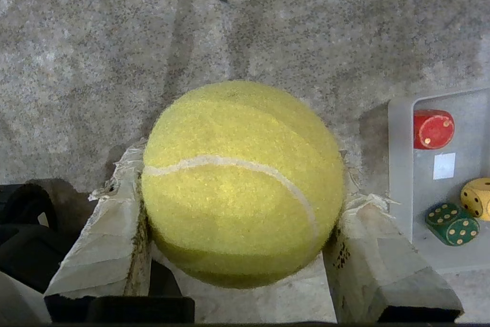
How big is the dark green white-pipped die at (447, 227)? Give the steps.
Real size ≈ 5.8 cm
Edges: (438, 238), (465, 209)
Size in pixels = √((465 − 438)² + (238 − 209)²) = 40 px
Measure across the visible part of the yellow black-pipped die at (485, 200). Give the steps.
Real size ≈ 6.6 cm
Edges: (485, 177), (485, 220)
Size in pixels = 220 − 177 = 43 px
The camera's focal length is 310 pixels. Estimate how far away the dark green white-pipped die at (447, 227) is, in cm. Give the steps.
Distance = focal length × real size / size in pixels = 310 × 5.8 / 40 = 45.0 cm
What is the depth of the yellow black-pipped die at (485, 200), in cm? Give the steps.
Distance = focal length × real size / size in pixels = 310 × 6.6 / 43 = 47.6 cm
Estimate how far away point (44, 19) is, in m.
0.445
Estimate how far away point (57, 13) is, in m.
0.441
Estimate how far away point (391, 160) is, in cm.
47.4
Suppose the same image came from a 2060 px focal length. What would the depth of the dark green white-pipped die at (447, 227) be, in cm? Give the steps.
Distance = focal length × real size / size in pixels = 2060 × 5.8 / 40 = 298.7 cm
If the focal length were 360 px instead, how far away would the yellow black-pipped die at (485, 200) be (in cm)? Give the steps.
Distance = focal length × real size / size in pixels = 360 × 6.6 / 43 = 55.3 cm
